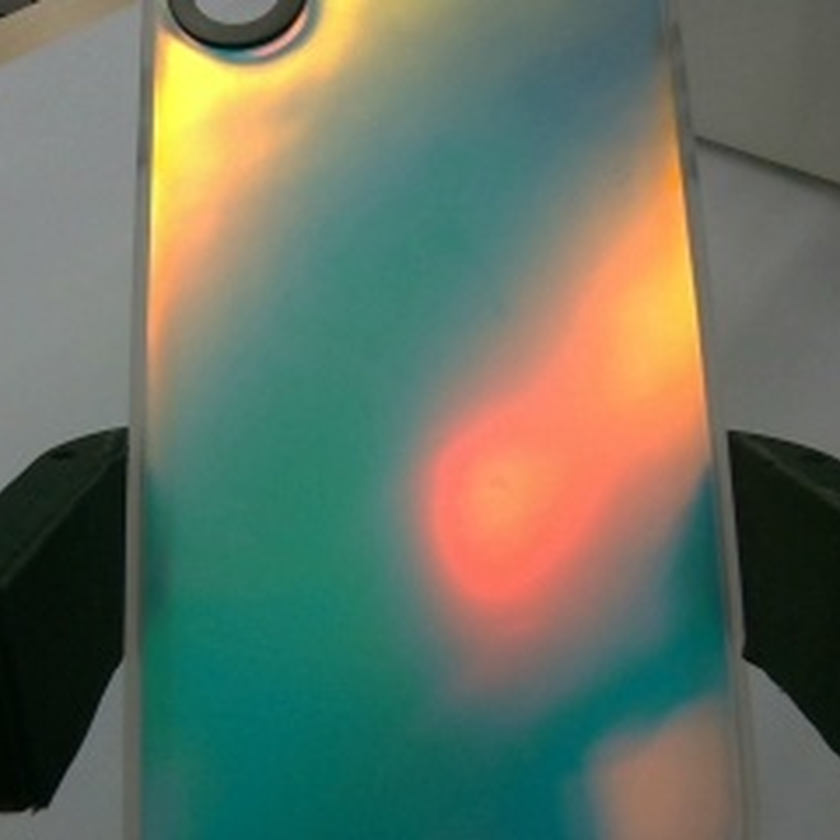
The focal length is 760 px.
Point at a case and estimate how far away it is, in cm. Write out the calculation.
Position in the image: (411, 435)
Opposite edges: (138, 420), (705, 420)
Size in the image = 705 - 138 = 567 px
Actual size: about 6.0 cm
Distance = focal length * actual size / size in the image = 760 * 6.0 / 567 = 8.0 cm
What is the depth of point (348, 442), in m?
0.079
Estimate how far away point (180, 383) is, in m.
0.080
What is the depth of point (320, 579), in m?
0.078
